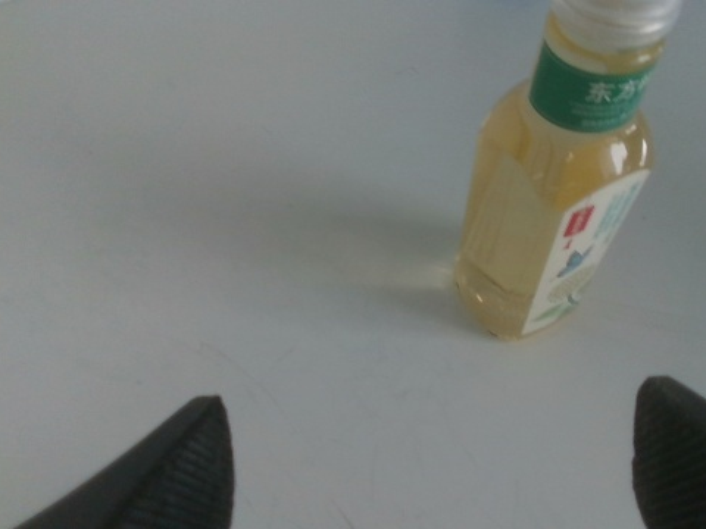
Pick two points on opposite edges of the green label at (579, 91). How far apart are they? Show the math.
True span ≈ 3.6 cm
Opposite edges: (533, 80), (638, 105)
Span in the image = √((638 − 533)² + (105 − 80)²) = 108 px
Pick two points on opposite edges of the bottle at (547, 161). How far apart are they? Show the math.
True span ≈ 6.6 cm
Opposite edges: (478, 149), (644, 179)
Span in the image = √((644 − 478)² + (179 − 149)²) = 169 px
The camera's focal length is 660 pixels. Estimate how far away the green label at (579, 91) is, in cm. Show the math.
Depth = focal length × true span ÷ span in the image = 660 × 3.6 ÷ 108 = 22.0 cm
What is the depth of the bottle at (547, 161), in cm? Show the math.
Depth = focal length × true span ÷ span in the image = 660 × 6.6 ÷ 169 = 25.8 cm
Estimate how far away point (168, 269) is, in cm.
37.3
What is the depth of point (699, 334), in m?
0.36
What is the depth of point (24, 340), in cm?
34.7
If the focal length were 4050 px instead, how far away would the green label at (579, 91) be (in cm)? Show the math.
Depth = focal length × true span ÷ span in the image = 4050 × 3.6 ÷ 108 = 135.0 cm
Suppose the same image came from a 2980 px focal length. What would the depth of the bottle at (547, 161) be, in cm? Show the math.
Depth = focal length × true span ÷ span in the image = 2980 × 6.6 ÷ 169 = 116.4 cm
